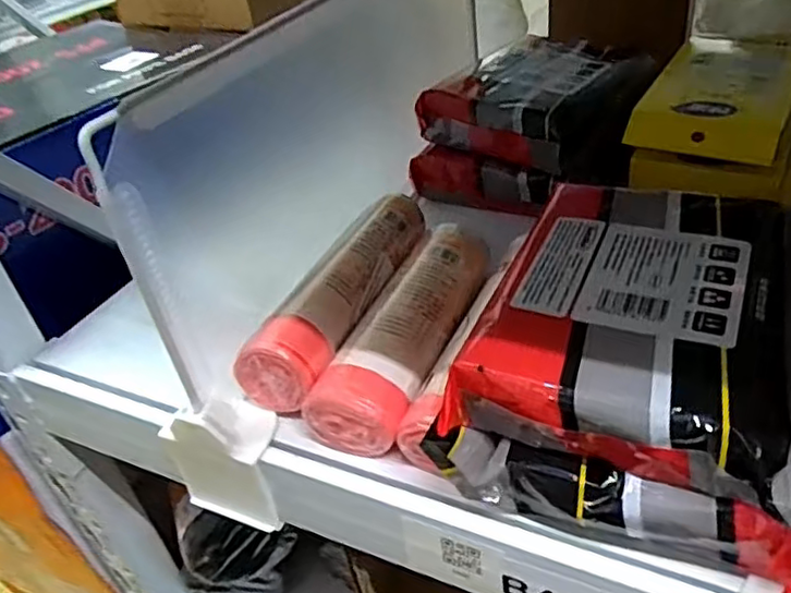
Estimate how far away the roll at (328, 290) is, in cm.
39.1
